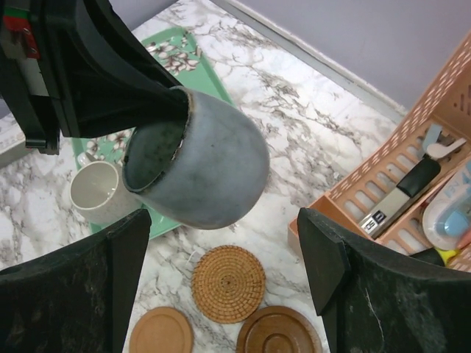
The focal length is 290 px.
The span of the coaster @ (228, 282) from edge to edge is 0.10 metres.
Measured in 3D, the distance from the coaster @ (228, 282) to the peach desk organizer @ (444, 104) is 0.42 metres.
